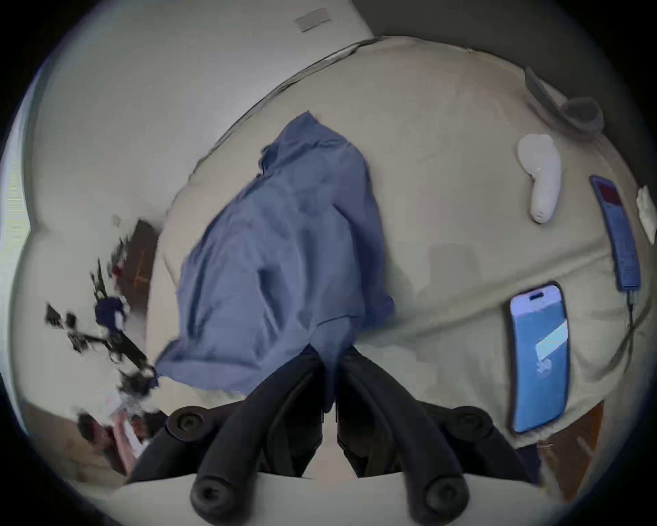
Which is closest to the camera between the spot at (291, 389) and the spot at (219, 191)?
the spot at (291, 389)

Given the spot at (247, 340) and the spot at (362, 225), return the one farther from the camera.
the spot at (247, 340)

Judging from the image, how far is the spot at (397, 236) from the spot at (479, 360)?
0.17 m

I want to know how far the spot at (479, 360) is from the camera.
0.14 m

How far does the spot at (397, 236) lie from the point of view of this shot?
0.22 m

